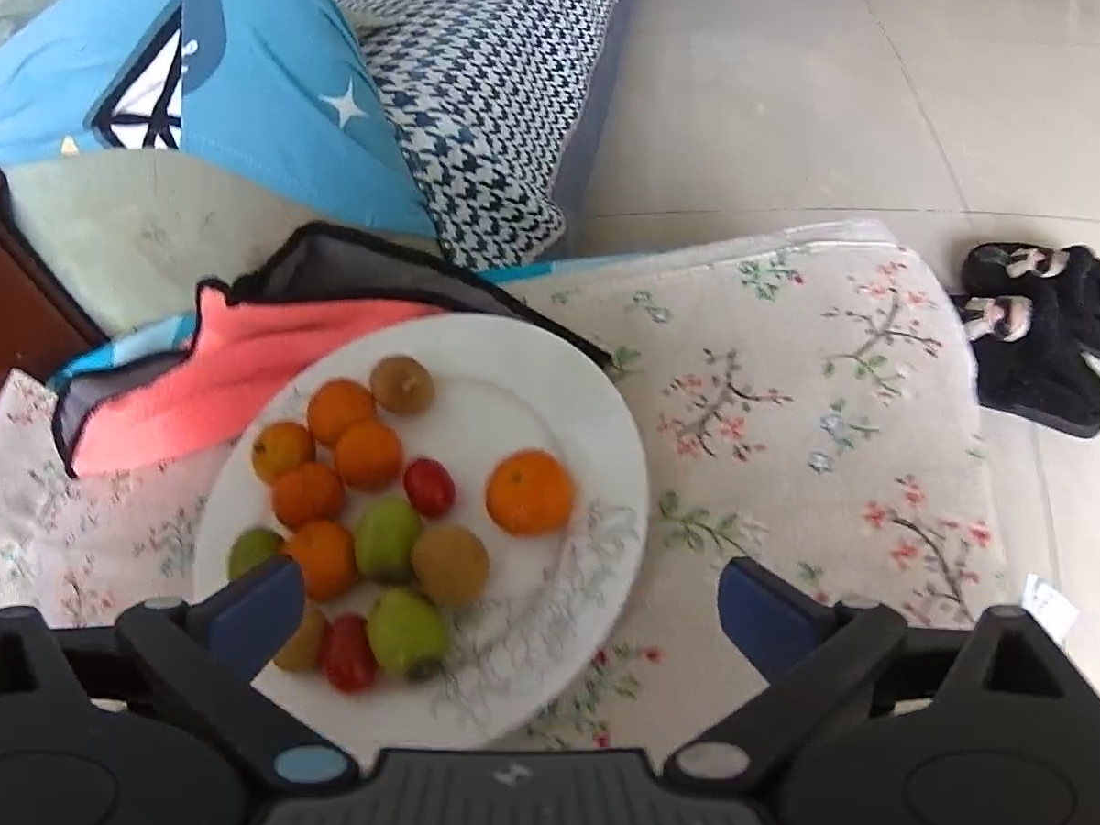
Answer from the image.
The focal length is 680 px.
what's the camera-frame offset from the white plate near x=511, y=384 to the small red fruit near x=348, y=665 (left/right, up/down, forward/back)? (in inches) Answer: left: 2.3, down: 4.1, back: 2.6
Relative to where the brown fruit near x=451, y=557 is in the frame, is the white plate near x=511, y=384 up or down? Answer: up
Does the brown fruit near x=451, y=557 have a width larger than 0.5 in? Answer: Yep
